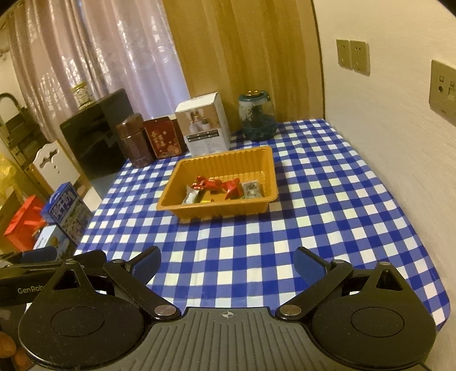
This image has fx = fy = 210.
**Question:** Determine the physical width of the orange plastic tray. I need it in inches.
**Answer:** roughly 10.7 inches

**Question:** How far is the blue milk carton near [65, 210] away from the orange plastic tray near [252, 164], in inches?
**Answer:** roughly 36.2 inches

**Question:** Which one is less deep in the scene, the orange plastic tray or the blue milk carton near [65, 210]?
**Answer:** the orange plastic tray

